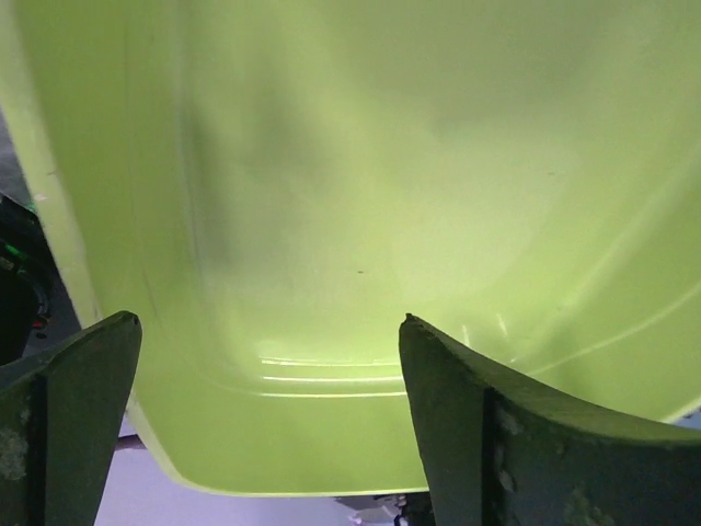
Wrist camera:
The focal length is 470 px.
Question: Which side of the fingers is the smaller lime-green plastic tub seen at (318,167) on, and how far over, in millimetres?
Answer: Just about 19mm to the right.

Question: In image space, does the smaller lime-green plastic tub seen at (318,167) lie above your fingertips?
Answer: Yes.

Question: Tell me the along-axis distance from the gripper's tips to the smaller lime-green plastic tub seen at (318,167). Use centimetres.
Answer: 8.8cm forward.

